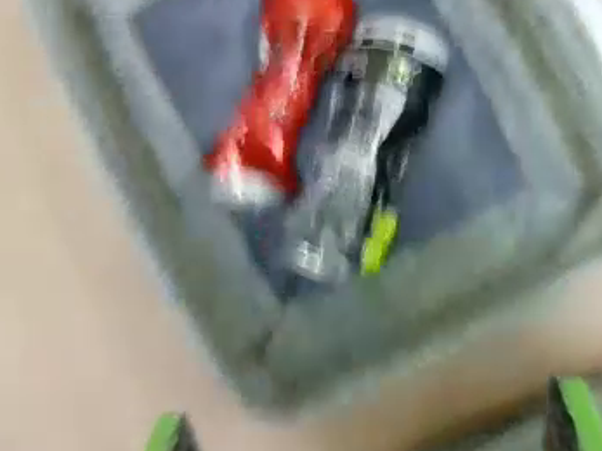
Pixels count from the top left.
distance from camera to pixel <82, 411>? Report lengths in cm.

38 centimeters

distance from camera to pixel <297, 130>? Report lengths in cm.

32 centimeters

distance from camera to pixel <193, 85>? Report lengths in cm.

36 centimeters

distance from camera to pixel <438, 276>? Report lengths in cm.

35 centimeters

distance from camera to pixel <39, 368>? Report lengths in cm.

38 centimeters

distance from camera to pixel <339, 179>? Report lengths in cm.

31 centimeters

